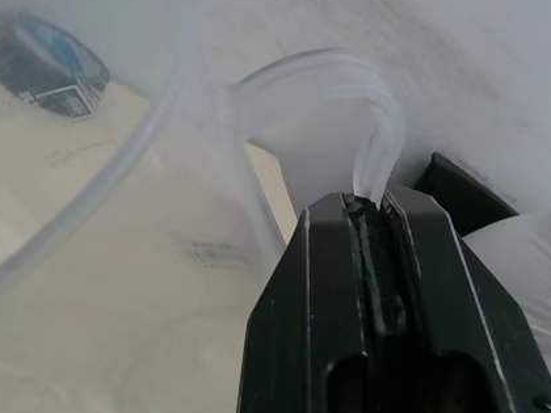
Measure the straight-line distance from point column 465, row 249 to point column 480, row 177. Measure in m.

Straight line: 0.853m.

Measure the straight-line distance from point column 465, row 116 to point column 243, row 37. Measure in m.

Straight line: 0.370m.

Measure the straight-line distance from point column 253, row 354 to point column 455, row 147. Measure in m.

Straight line: 0.818m.

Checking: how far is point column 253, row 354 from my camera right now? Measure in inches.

Around 2.5in.

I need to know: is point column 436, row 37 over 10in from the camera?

yep

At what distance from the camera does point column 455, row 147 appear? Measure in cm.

I'd estimate 81.7cm.

